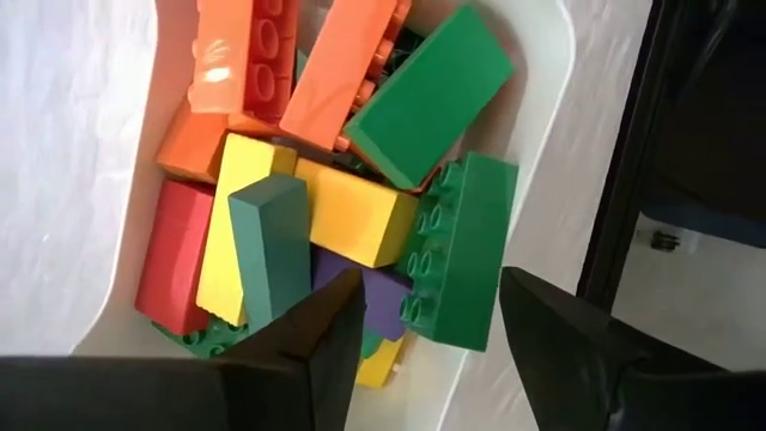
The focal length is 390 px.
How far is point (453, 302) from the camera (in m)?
0.126
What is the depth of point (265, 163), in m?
0.143
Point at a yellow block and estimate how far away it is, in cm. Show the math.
Location: (363, 213)
Edge pixels: (334, 251), (360, 177)
Apparent size = sqrt((360 - 334)^2 + (251 - 177)^2) = 78 px
True size ≈ 3.0 cm
Distance from the camera = focal length * true size / apparent size = 390 * 3.0 / 78 = 15.0 cm
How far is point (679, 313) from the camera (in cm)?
111.6
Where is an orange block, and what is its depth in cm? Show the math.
Location: (352, 49)
Edge pixels: (311, 50), (376, 79)
Apparent size = sqrt((376 - 311)^2 + (79 - 50)^2) = 71 px
True size ≈ 2.4 cm
Distance from the camera = focal length * true size / apparent size = 390 * 2.4 / 71 = 13.2 cm
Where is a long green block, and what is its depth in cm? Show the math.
Location: (405, 127)
Edge pixels: (375, 162), (494, 36)
Apparent size = sqrt((494 - 375)^2 + (162 - 36)^2) = 173 px
True size ≈ 6.2 cm
Distance from the camera = focal length * true size / apparent size = 390 * 6.2 / 173 = 14.0 cm
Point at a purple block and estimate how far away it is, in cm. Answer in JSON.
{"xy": [387, 286], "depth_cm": 15.5}
